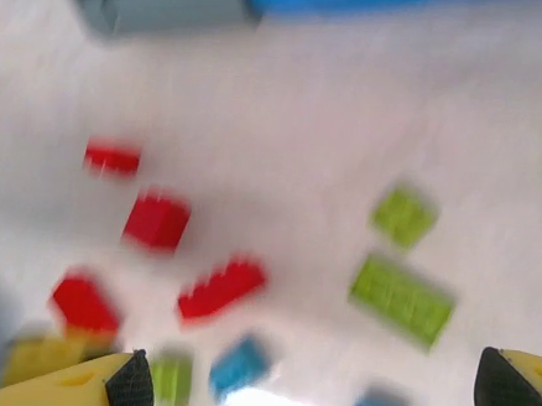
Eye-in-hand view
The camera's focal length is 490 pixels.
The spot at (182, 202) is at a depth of 40 cm.
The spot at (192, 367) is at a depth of 38 cm.
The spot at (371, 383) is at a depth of 32 cm.
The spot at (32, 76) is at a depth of 51 cm.
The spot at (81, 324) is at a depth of 41 cm.
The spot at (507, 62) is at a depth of 31 cm.
